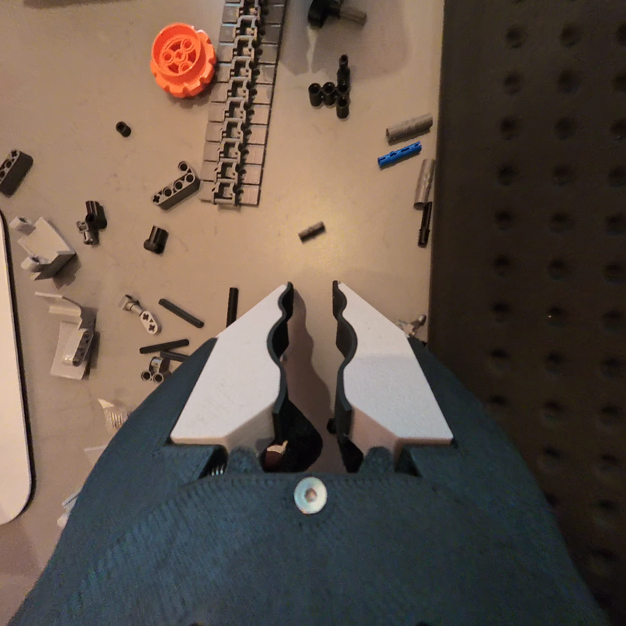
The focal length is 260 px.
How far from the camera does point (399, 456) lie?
0.207 ft

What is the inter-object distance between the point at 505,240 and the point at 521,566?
0.126 m

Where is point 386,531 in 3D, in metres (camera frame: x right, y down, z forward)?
(0.012, 0.037, 0.045)

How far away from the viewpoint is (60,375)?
169mm

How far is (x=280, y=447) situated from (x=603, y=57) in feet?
0.815

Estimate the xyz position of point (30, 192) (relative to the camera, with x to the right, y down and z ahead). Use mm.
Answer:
(-193, -82, 179)

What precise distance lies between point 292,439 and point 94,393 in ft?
0.441

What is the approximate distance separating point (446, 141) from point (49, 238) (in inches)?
9.84

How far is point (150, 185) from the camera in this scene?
0.169m

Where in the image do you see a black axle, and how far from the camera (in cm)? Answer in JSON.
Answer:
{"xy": [232, 305], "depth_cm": 15.8}

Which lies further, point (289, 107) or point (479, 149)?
point (289, 107)

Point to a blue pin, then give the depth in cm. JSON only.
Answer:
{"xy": [399, 155], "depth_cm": 14.6}

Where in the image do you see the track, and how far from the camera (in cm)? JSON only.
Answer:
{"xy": [237, 135], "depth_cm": 15.7}

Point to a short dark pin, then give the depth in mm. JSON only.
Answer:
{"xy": [311, 232], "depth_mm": 153}

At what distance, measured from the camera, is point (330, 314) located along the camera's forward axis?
0.155m

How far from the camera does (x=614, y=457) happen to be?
0.385 feet

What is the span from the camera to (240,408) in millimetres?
69

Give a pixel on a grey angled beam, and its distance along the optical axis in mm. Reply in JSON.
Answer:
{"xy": [176, 189], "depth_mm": 159}

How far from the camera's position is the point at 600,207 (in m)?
0.119

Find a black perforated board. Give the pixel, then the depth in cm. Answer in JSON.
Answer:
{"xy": [542, 237], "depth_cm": 12.2}

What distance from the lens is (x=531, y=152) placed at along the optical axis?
0.404 feet

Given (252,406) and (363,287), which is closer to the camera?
(252,406)
